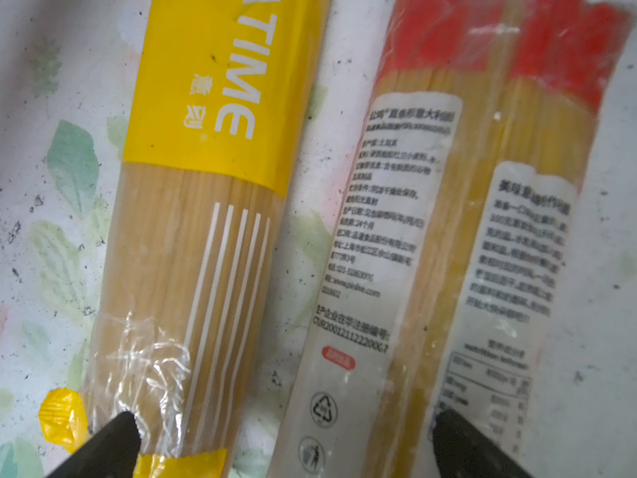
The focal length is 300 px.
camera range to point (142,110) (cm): 12.6
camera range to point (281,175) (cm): 13.0
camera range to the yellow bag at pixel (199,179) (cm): 11.7
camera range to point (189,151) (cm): 11.9
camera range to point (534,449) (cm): 13.0
